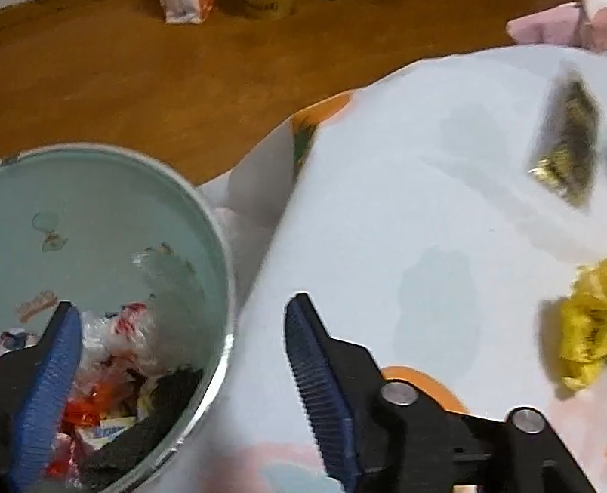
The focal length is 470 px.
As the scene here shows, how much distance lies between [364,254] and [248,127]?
101.6 cm

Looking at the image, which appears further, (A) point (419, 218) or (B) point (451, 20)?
(B) point (451, 20)

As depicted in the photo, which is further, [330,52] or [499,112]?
[330,52]

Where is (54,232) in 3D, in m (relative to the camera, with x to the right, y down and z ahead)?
(-0.174, -0.007, 0.297)

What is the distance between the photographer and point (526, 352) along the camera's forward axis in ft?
0.643

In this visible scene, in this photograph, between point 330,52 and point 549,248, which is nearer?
point 549,248

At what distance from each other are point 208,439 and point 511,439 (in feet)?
0.401

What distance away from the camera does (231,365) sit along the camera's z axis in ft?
0.601

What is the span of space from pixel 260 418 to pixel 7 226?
0.740 ft

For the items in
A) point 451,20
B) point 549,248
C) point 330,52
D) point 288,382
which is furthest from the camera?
point 451,20

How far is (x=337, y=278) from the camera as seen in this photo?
0.207 metres

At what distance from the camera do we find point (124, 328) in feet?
0.974

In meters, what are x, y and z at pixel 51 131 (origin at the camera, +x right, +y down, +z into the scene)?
(-0.678, -0.310, 1.109)

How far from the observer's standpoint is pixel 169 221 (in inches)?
10.79

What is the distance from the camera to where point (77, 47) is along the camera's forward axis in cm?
134.7

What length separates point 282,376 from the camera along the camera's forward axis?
18.0 cm

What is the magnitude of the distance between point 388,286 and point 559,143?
0.144 metres

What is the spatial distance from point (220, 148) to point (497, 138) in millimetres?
933

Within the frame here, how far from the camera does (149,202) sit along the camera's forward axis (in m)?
0.271

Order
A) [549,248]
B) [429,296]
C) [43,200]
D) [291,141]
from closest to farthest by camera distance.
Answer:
[429,296] < [549,248] < [43,200] < [291,141]

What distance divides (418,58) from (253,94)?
58.4cm

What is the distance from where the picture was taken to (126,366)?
30.1 centimetres

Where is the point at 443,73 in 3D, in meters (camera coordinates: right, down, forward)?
(0.102, -0.113, 0.297)
